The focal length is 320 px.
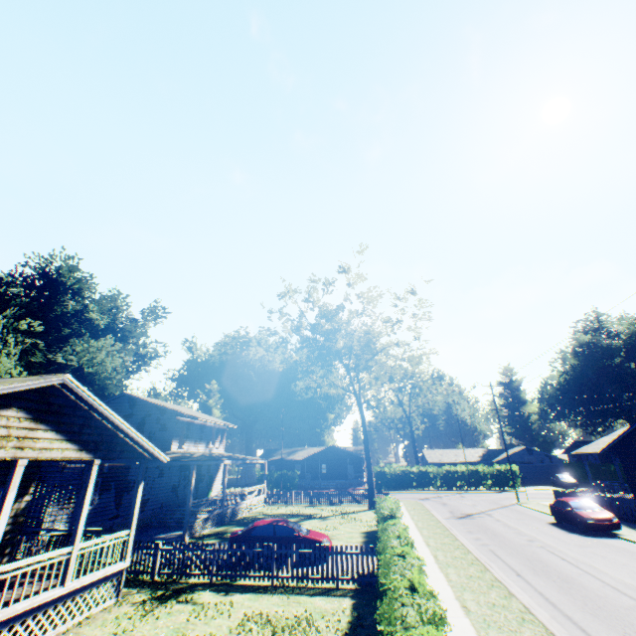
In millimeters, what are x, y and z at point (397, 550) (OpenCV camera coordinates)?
(2447, 7097, 9727)

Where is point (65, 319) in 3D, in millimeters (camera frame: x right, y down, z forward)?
(-32931, 194, 41406)

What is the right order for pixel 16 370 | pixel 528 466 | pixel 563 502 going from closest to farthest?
1. pixel 563 502
2. pixel 16 370
3. pixel 528 466

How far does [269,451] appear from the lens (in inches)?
2594

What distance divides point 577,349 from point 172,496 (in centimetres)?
8890

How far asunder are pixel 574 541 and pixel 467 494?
2479cm

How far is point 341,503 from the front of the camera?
1299 inches

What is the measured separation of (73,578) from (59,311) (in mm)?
39312

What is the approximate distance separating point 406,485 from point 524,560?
34932 millimetres

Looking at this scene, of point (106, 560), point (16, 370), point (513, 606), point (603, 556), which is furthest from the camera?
point (16, 370)

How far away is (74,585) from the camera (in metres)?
9.40

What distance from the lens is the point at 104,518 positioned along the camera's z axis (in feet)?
64.0

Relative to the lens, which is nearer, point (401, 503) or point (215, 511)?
point (215, 511)

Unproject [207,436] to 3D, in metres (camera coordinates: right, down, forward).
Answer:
(-11.24, 12.04, 32.25)

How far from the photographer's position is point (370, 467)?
3108 cm

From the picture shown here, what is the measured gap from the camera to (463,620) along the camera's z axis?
29.6 feet

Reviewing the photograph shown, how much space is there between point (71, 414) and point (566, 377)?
87038mm

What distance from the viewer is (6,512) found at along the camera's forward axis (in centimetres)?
796

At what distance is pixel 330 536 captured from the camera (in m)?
19.7

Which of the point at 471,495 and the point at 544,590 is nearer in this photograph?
the point at 544,590

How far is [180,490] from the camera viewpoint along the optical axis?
90.6ft

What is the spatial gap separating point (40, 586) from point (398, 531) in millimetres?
12038
